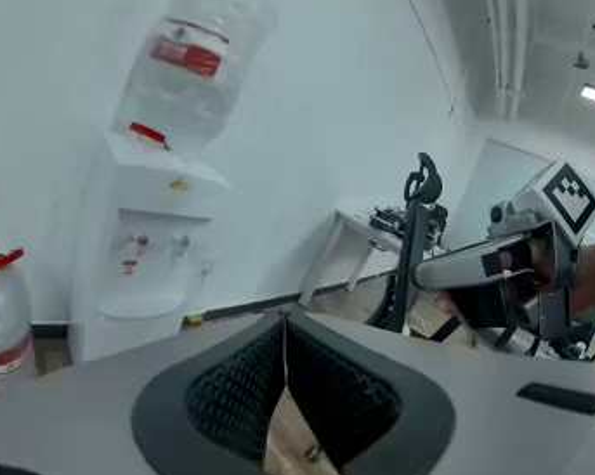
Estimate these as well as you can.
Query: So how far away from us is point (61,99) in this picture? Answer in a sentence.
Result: Measured from the camera, point (61,99) is 18.3 in away.
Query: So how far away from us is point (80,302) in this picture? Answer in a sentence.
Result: Measured from the camera, point (80,302) is 24.1 in away.
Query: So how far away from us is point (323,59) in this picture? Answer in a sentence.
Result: Measured from the camera, point (323,59) is 39.6 in away.
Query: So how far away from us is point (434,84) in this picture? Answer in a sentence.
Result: Measured from the camera, point (434,84) is 77.0 in away.
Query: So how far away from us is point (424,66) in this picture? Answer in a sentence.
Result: Measured from the camera, point (424,66) is 66.6 in away.
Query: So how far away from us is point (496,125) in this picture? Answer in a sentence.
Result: Measured from the camera, point (496,125) is 133.6 in away.
